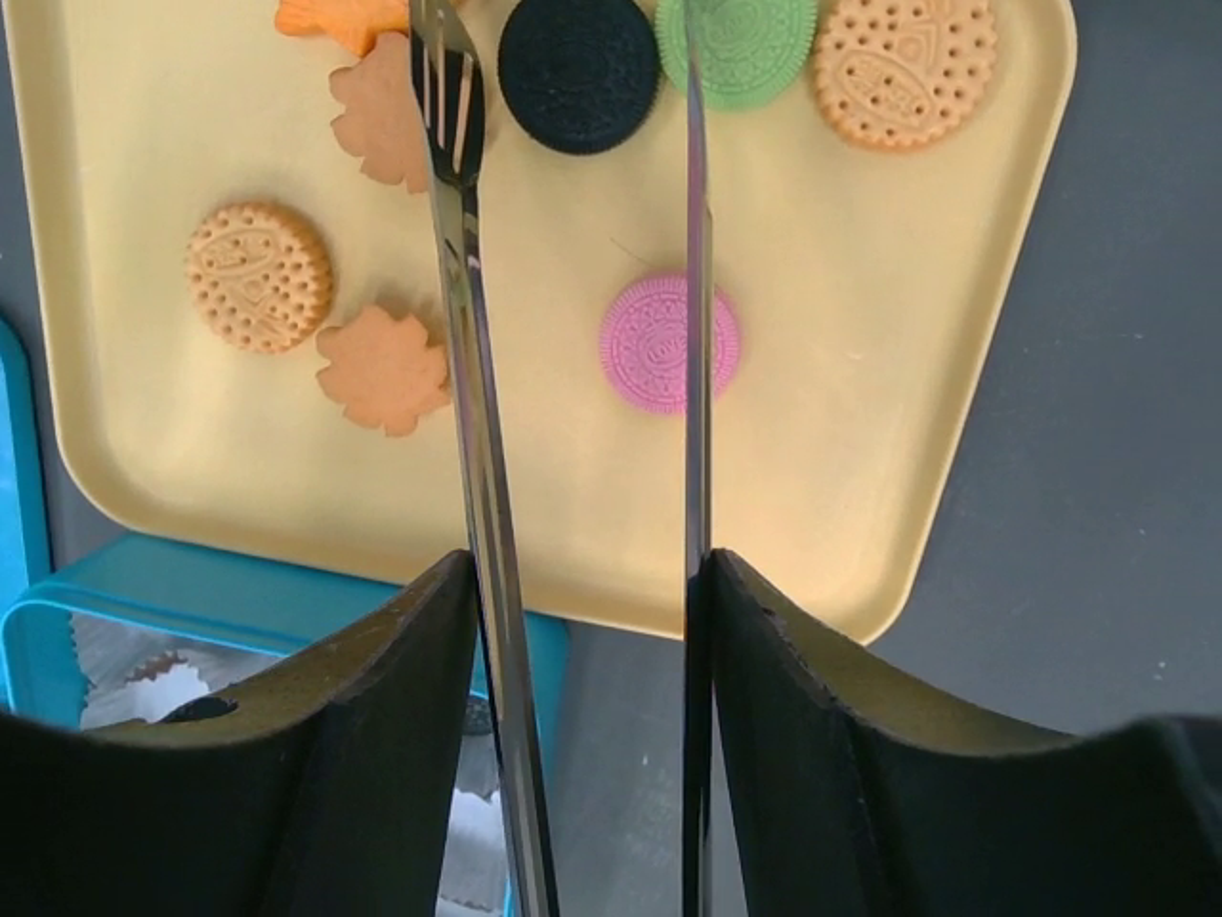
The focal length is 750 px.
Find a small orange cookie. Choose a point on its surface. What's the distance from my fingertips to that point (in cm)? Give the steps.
Where the fingertips would meet: at (591, 566), depth ≈ 14.9 cm
Small orange cookie: at (388, 377), depth ≈ 24.4 cm
Forward = object depth − fingertip depth = 24.4 − 14.9 = 9.5 cm
Right of the fingertips ≈ -6.9 cm
Down from the fingertips ≈ -4.9 cm
Distance = √(forward² + right² + down²) = √(9.5² + (-6.9)² + (-4.9)²) = 12.7 cm
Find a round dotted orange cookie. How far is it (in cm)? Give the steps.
Pixel: (902, 65)
Edges: (814, 75), (991, 75)
Span in pixels = 991 − 814 = 177 px
Real span ≈ 4.6 cm
Distance = focal length × real span ÷ span in pixels = 750 × 4.6 ÷ 177 = 19.5 cm
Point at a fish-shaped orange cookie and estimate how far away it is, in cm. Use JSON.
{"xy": [350, 33], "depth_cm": 21.3}
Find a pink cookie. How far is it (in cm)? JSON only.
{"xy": [646, 319], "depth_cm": 23.5}
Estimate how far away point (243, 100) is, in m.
0.23
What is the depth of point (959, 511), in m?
0.25
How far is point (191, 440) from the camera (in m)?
0.28
